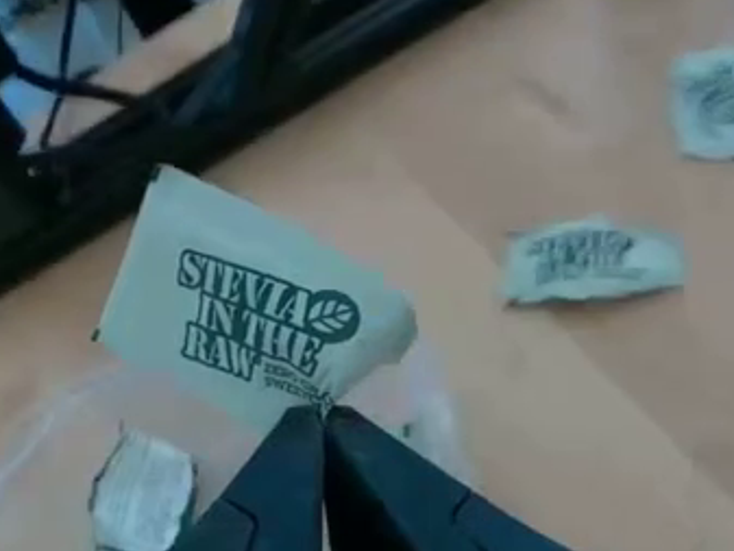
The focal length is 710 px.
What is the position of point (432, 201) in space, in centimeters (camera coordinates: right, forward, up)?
(2.5, 29.3, 2.9)

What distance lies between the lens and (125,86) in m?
0.436

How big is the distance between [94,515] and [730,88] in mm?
271

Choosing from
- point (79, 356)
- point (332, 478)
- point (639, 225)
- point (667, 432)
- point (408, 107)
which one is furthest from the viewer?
point (408, 107)

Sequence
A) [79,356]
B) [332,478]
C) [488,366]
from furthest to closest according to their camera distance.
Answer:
1. [79,356]
2. [488,366]
3. [332,478]

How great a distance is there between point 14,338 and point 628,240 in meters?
0.269

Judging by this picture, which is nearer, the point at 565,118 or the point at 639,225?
the point at 639,225

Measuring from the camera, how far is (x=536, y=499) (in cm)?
20.4

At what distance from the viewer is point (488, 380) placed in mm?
233

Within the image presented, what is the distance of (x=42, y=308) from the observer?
328mm

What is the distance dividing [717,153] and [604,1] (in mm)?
113

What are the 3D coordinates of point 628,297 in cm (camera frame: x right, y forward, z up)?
(8.1, 23.8, -0.7)

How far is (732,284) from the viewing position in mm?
231

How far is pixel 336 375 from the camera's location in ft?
0.350

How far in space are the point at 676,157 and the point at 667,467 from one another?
119 mm

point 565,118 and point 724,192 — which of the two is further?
point 565,118

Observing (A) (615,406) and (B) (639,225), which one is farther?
(B) (639,225)

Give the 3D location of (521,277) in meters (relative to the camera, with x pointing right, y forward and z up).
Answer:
(0.051, 0.252, -0.001)

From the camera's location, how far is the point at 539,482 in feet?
0.680

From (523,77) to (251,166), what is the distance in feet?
0.427

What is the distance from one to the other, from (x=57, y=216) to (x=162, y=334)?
0.270 meters

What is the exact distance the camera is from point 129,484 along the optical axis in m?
0.225

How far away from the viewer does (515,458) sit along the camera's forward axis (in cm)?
21.3
